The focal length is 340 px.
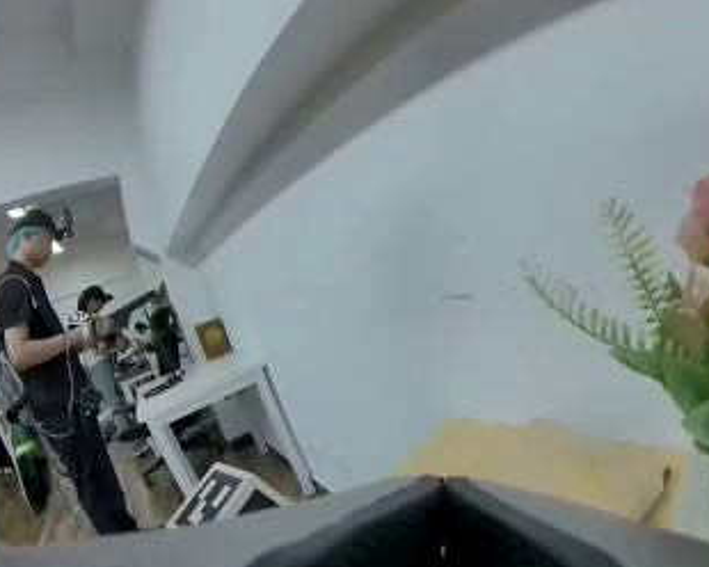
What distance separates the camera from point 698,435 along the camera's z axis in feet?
0.317

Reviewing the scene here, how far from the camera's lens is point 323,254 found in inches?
36.52

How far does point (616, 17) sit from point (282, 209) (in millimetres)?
942

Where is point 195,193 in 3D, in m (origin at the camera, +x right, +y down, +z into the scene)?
(-0.628, -0.350, 1.348)

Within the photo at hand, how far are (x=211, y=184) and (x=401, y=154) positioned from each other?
94.4 cm

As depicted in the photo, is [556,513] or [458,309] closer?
[556,513]

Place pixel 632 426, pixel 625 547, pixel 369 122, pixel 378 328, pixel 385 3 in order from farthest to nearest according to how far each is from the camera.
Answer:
pixel 378 328 > pixel 369 122 > pixel 385 3 > pixel 632 426 > pixel 625 547

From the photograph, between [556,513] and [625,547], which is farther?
[556,513]

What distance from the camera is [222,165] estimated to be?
113.7cm

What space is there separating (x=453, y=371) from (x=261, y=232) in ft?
2.892

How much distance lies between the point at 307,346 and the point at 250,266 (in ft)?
1.551

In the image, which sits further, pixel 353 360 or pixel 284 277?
pixel 284 277

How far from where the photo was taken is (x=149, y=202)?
8.951ft

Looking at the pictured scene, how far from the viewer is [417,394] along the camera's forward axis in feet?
2.466

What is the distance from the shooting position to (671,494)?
0.248 meters

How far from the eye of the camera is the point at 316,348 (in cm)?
114.0

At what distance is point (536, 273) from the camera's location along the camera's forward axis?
444 mm

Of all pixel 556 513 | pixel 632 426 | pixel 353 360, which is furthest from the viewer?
pixel 353 360

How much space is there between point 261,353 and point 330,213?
1063mm

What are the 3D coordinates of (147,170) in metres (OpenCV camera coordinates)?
(-1.713, -0.915, 2.721)

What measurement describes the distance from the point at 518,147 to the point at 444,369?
433mm

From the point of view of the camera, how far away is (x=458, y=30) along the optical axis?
17.64 inches

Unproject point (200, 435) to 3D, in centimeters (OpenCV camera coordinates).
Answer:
(-146.5, 135.2, 302.3)
